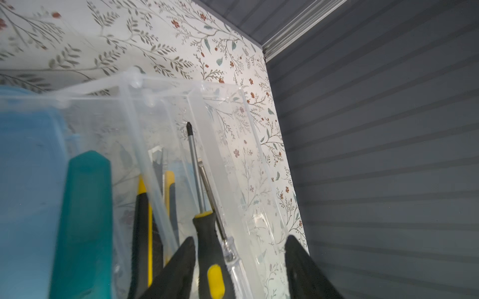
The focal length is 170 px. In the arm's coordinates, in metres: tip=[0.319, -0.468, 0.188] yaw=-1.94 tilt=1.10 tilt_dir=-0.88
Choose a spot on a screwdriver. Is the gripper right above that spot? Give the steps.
Screwdriver: at (215, 288)
Spot straight below the gripper: (197, 243)
Offset right in the image ≈ 0.012 m
Offset up in the image ≈ -0.026 m
Image right, in the arm's axes = (cos(yaw), sin(yaw)) = (cos(-1.94), sin(-1.94)) = (-0.361, -0.933)
Image up, in the arm's axes = (-sin(yaw), cos(yaw)) = (0.933, -0.361)
Move = offset right · image right + offset up · image up = 0.012 · (-0.361, -0.933) + (-0.026) · (0.933, -0.361) = (-0.029, -0.002) m
Target = tip + move = (0.319, -0.468) + (-0.029, -0.002) = (0.290, -0.470) m
Distance to move = √((-0.029)² + (-0.002)²) = 0.029 m
Lined up (within 0.02 m)? 0.029 ≥ 0.02, so no
